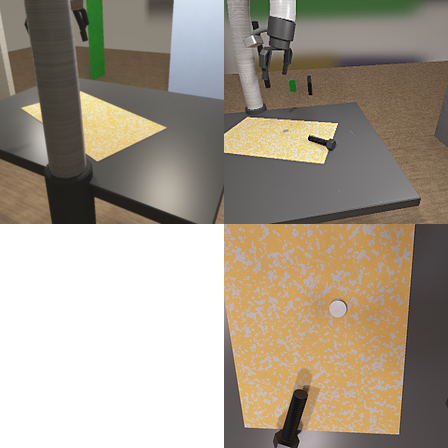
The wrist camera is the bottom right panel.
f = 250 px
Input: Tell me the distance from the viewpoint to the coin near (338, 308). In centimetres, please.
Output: 29.2
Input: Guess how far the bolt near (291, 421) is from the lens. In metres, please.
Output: 0.319
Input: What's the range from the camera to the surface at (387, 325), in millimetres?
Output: 296
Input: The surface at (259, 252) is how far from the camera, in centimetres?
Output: 28.0
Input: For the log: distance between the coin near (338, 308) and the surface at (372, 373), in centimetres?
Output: 9.6
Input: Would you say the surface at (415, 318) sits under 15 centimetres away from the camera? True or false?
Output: false
